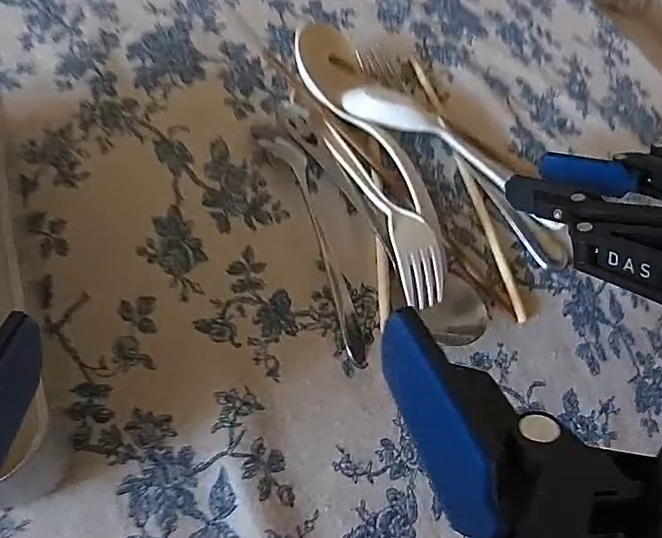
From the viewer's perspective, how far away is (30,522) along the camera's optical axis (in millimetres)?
181

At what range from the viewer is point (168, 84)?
0.305 meters

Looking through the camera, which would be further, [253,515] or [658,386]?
[658,386]

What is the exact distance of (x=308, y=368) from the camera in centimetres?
24.2

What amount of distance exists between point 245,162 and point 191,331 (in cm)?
9.9

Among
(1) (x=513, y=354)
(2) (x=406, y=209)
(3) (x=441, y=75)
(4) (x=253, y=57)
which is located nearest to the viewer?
(1) (x=513, y=354)

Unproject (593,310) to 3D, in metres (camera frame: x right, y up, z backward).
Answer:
(0.148, -0.028, -0.288)

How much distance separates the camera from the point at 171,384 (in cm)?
22.4

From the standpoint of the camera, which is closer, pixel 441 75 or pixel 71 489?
pixel 71 489

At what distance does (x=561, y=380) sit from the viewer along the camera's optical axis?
26.4 centimetres

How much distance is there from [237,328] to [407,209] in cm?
11.1

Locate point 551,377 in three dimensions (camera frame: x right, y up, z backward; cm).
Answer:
(11.2, -5.7, -26.3)

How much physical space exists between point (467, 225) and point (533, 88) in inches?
5.86

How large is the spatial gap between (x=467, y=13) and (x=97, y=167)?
31.6cm

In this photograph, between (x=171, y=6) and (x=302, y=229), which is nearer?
(x=302, y=229)

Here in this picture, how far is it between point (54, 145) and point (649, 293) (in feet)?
0.971

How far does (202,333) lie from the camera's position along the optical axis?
238 mm

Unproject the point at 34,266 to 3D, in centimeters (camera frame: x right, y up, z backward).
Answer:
(-13.6, -0.2, -23.3)

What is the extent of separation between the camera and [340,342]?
250 millimetres

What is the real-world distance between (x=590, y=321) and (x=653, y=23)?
178.8cm

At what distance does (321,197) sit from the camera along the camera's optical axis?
0.287 meters

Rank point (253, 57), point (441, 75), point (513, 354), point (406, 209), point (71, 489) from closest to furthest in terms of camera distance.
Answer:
point (71, 489) → point (513, 354) → point (406, 209) → point (253, 57) → point (441, 75)

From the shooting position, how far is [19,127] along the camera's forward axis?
0.881ft
